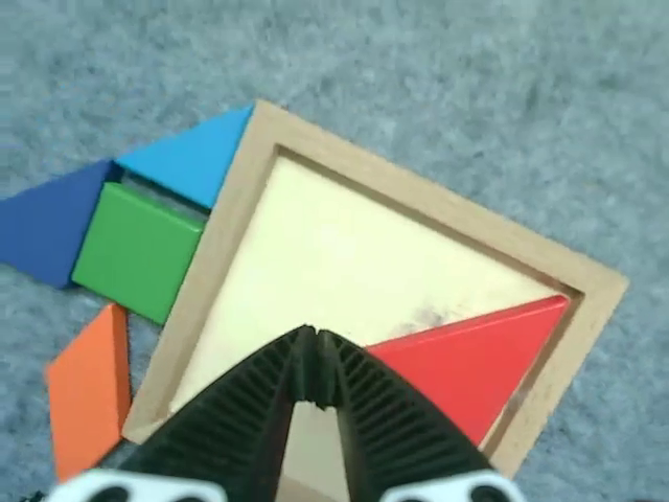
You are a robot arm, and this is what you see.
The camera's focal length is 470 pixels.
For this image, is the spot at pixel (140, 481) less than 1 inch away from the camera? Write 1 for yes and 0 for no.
0
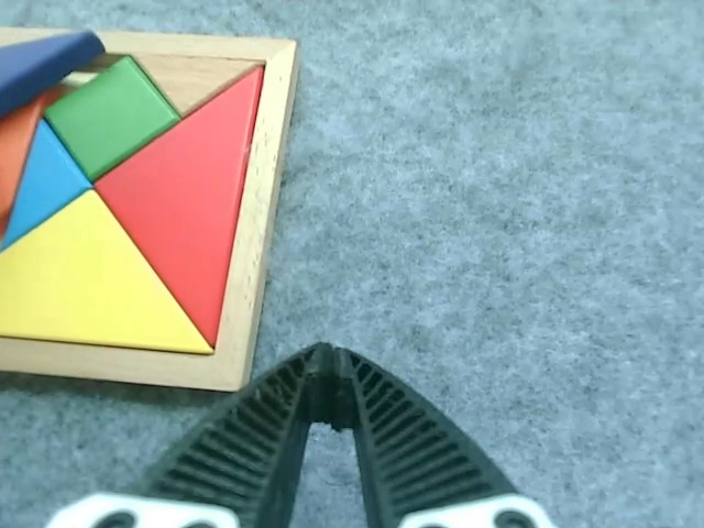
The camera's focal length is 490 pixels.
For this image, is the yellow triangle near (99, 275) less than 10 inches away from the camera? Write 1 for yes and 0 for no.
1
